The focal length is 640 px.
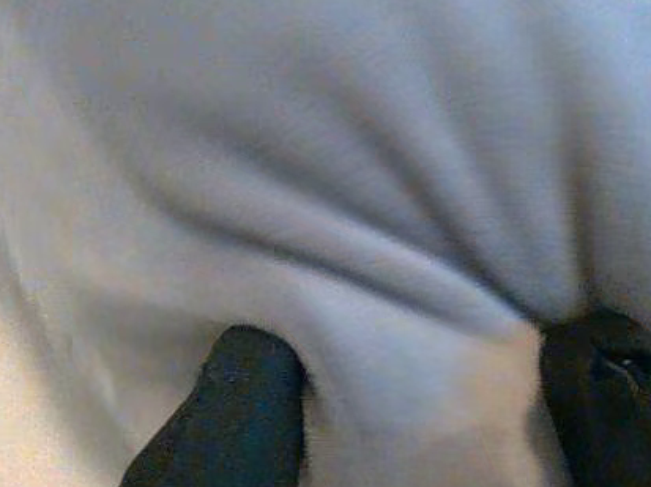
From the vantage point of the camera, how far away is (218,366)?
0.081 metres

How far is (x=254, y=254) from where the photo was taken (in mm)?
88

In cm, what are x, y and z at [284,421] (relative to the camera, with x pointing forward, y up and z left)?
(7.7, -2.2, 0.5)

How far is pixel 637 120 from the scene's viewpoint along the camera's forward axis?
0.078m

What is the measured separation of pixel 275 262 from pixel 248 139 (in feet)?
0.054

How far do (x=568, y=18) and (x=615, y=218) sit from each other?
0.086 feet

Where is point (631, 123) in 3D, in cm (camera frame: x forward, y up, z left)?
(7.8, 1.5, -3.8)

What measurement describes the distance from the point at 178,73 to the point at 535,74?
0.144ft

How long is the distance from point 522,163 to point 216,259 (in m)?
0.043

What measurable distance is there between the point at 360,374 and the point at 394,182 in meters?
0.025

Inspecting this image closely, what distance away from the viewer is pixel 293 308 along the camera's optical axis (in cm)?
8.5

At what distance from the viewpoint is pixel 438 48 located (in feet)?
0.252

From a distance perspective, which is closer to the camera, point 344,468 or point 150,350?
point 344,468

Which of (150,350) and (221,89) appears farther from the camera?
(150,350)

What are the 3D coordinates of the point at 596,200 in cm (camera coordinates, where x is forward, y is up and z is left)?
(8.2, 0.6, -3.6)

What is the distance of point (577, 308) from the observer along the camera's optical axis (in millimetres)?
90

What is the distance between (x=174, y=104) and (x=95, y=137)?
0.057ft

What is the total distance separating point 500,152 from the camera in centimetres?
8.1

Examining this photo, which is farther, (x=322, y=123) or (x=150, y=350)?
(x=150, y=350)

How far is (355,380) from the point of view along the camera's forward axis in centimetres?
8.1

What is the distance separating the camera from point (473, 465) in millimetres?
79
